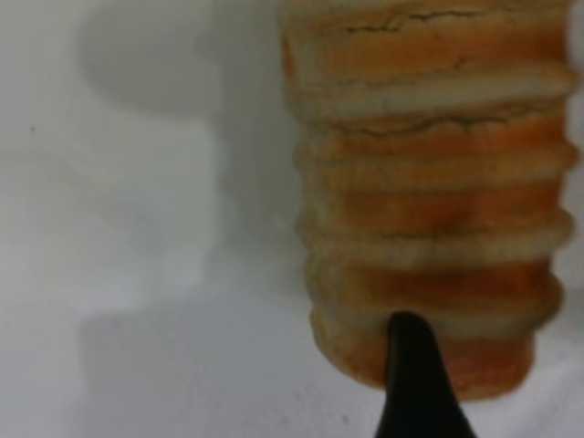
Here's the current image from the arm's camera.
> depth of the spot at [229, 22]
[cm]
15.8 cm or so.
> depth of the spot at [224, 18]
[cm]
15.8 cm or so.
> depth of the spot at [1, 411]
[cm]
17.6 cm or so.
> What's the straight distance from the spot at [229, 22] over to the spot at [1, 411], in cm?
Looks like 13.8 cm.
